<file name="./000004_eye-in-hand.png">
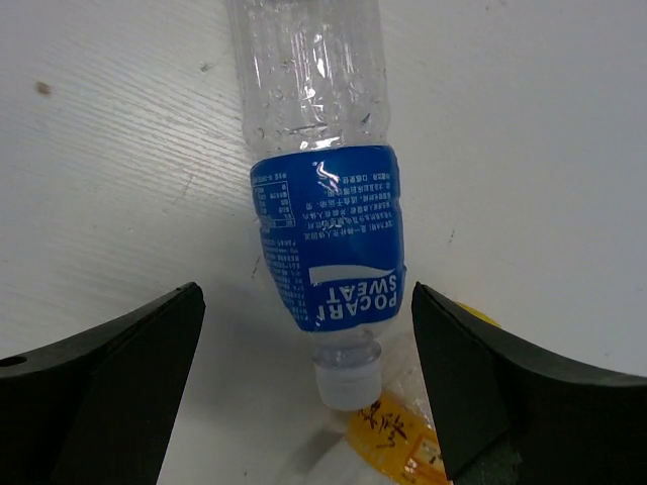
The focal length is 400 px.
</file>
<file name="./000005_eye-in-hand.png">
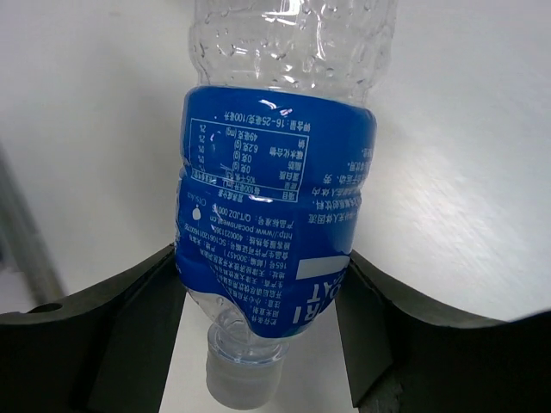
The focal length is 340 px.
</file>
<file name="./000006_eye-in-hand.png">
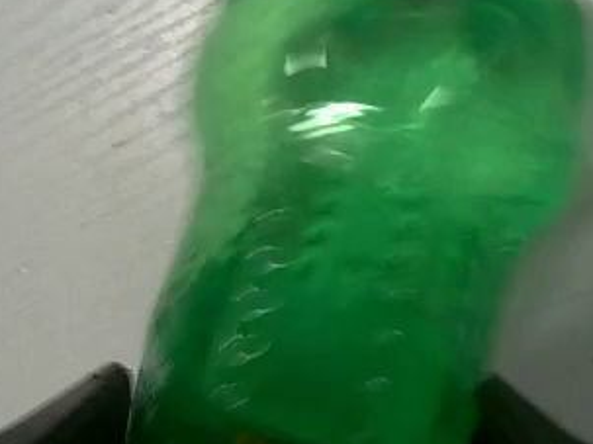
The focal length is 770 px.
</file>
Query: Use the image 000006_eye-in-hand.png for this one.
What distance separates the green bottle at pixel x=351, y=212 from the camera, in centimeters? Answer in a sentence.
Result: It's about 10.8 centimeters away.
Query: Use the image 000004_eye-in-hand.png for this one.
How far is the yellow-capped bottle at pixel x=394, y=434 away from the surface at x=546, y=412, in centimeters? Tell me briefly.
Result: approx 13.1 centimeters
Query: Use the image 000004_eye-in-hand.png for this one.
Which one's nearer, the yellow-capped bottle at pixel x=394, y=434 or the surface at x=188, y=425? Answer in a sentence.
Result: The yellow-capped bottle at pixel x=394, y=434 is closer.
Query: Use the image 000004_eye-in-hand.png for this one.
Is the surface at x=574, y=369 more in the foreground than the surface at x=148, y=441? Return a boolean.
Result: true
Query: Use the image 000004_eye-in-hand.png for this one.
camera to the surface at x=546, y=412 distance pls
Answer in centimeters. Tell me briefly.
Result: 6.0 centimeters from the camera.
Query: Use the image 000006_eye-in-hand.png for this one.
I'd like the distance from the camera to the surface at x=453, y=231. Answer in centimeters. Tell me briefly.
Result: Maybe 10.8 centimeters.
